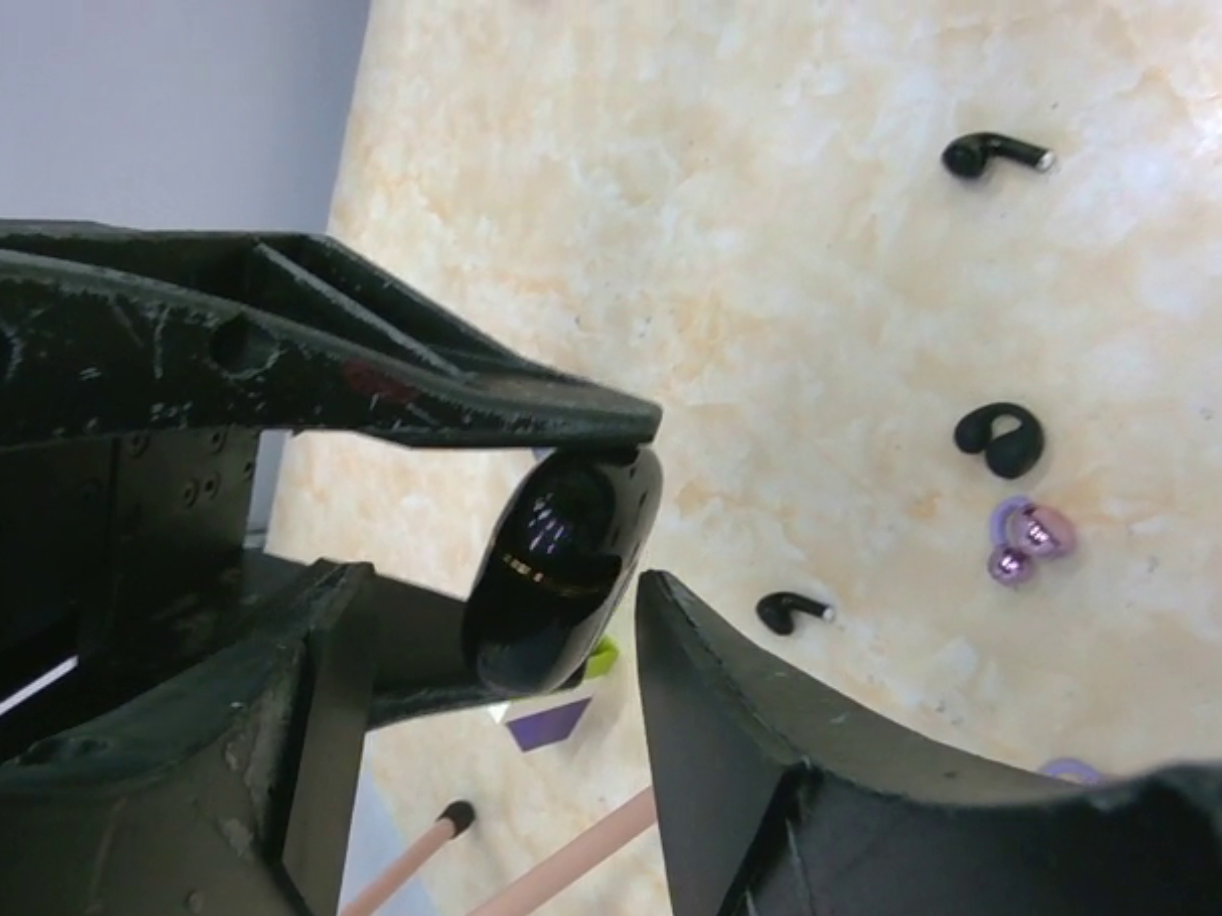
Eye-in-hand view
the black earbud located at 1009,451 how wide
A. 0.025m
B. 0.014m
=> A.
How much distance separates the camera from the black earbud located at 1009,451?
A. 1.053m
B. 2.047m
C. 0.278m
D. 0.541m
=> C.
